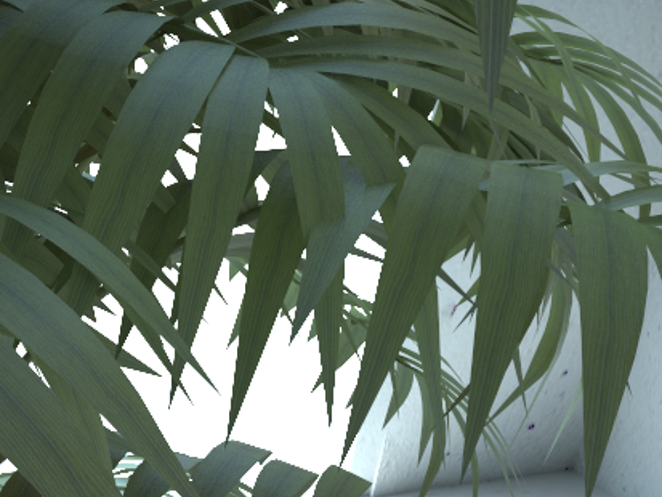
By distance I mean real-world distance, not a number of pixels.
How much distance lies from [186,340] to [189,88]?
62mm

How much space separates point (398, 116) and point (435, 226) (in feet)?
0.14

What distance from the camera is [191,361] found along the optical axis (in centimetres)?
23

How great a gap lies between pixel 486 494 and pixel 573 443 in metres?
0.19

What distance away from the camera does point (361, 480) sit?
0.54m

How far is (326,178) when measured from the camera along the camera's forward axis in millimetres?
282

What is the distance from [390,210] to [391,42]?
0.06 m

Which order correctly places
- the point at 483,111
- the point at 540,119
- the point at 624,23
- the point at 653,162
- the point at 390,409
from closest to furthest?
the point at 483,111 → the point at 540,119 → the point at 390,409 → the point at 624,23 → the point at 653,162

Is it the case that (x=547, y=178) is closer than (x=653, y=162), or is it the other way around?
(x=547, y=178)

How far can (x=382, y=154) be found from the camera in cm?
30

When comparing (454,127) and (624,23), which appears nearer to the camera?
(454,127)

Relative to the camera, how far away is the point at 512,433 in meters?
2.56

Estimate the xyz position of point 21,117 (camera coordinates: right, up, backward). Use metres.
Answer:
(-0.07, 0.03, -0.30)

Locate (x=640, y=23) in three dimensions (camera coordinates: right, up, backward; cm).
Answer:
(42, 31, -194)

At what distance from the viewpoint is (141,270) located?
30cm

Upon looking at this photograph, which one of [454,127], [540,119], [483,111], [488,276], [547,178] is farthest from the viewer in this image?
[454,127]

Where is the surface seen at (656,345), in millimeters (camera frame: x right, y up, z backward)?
(520, -153, -2334)

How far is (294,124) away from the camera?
0.29 meters

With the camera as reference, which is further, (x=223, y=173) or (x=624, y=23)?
(x=624, y=23)

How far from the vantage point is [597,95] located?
667 mm

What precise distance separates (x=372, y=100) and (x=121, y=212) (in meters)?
0.07

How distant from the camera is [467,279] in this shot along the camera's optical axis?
2.23 meters

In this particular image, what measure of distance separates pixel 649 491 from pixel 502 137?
1979 millimetres
